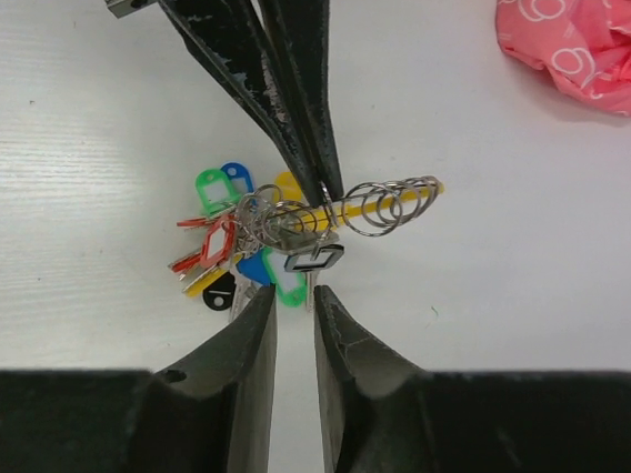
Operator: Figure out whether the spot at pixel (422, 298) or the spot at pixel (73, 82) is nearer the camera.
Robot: spot at pixel (73, 82)
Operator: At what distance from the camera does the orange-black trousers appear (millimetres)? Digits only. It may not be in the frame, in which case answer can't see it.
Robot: can't see it
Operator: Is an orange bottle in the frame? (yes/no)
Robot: No.
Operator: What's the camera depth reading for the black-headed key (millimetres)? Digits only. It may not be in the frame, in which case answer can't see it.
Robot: 171
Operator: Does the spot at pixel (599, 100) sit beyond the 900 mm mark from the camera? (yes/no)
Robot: No.
